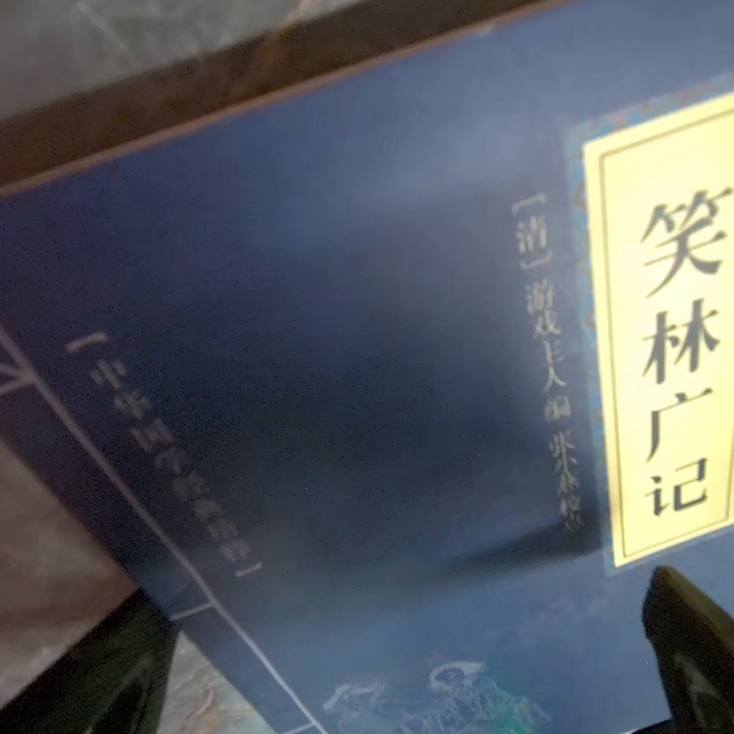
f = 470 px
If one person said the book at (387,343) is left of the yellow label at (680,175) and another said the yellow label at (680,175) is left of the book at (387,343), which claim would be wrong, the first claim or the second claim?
the second claim
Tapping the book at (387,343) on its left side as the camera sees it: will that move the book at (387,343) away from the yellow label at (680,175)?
no
